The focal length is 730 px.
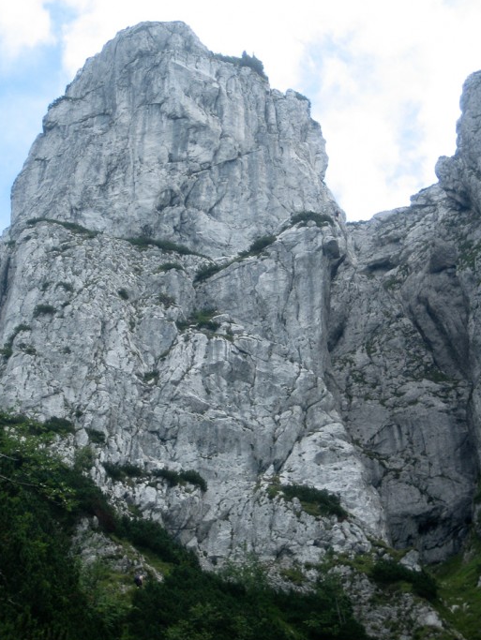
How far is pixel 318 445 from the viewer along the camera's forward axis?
6385 cm

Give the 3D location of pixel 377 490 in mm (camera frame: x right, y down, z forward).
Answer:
(12743, 15888, 67711)

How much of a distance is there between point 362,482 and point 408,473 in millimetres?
9576

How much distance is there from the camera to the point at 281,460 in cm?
6291

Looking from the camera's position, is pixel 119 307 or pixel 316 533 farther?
pixel 119 307

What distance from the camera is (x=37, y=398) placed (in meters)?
60.3

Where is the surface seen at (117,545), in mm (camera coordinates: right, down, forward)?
(-7779, 14313, 46071)

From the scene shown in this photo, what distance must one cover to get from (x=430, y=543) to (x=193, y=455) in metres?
23.3

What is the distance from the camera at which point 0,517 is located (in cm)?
3065

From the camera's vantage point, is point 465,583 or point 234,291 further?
point 234,291

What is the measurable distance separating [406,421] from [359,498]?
1556 centimetres

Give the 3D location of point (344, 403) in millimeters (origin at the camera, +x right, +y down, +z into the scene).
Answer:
(10832, 8688, 75726)

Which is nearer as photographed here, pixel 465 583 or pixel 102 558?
pixel 102 558

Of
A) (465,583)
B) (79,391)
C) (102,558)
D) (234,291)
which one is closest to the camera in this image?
(102,558)

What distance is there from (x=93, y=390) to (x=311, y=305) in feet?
82.7

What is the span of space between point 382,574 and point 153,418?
2387 cm

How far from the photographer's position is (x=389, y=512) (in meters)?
66.4

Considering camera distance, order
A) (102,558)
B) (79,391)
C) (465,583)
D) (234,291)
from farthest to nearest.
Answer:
(234,291), (79,391), (465,583), (102,558)

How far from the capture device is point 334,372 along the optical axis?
259ft

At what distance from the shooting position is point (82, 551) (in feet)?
142

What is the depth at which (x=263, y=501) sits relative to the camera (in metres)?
57.8

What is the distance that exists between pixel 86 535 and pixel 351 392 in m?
39.1

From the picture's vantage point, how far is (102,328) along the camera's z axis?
67882mm
